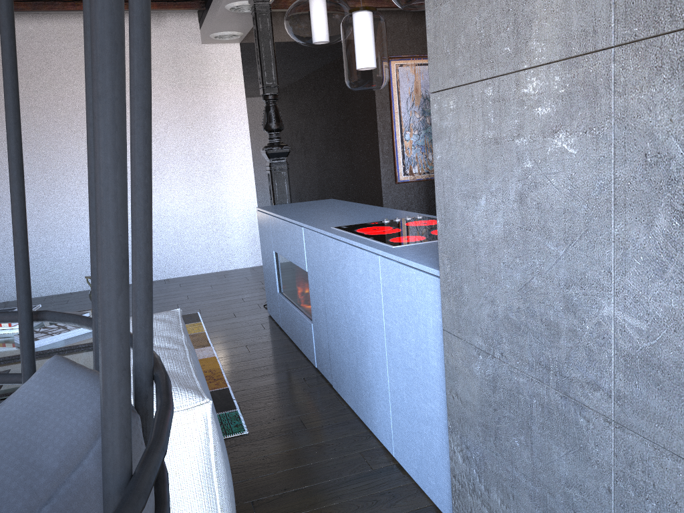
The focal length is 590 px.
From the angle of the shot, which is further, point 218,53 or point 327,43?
point 218,53

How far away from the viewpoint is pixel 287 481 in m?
2.24

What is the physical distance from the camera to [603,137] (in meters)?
1.03

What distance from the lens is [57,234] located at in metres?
6.01

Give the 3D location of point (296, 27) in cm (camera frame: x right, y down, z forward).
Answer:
(-23, -117, 296)

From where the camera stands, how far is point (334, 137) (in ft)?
27.8

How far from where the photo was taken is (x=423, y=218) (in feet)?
9.61

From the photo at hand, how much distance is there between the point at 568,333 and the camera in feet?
3.92

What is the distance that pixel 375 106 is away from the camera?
22.6 ft

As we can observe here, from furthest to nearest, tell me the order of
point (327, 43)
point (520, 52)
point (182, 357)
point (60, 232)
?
point (60, 232) → point (327, 43) → point (182, 357) → point (520, 52)

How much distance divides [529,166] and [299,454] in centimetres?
165

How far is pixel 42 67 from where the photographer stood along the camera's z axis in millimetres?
5750

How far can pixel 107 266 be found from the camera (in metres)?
0.23

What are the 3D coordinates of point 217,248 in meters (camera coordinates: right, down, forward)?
(-1.38, -0.13, 6.54)

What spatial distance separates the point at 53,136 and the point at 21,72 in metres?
0.64

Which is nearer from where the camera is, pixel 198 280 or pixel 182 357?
pixel 182 357

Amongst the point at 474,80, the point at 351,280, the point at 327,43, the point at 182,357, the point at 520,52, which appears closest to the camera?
the point at 520,52

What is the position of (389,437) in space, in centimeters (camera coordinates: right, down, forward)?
(19, 70, 234)

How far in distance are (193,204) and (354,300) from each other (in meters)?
4.28

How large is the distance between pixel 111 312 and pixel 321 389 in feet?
9.58

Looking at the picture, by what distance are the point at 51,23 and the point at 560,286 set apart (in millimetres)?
6038

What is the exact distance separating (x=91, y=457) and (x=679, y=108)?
0.92 meters

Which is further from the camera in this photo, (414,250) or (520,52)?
(414,250)
